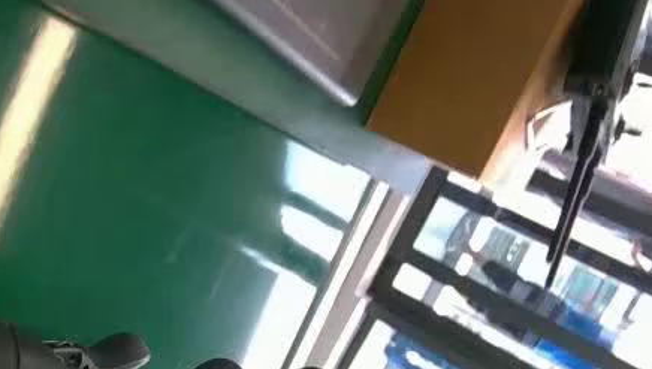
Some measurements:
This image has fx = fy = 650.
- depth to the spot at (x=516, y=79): 23 inches
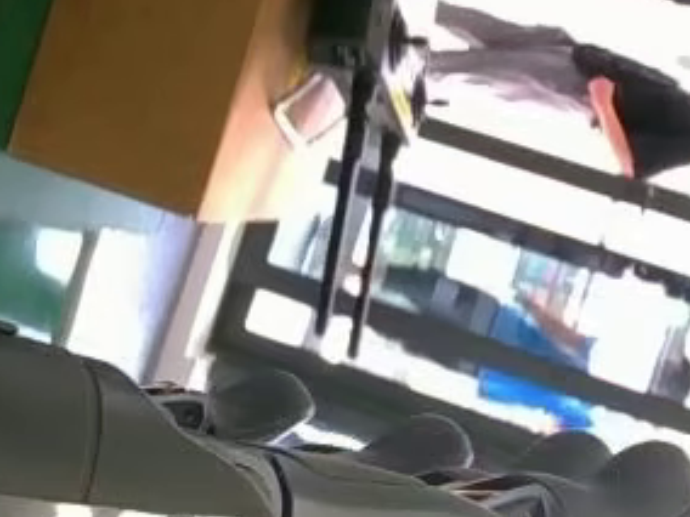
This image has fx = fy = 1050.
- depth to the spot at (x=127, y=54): 22 inches
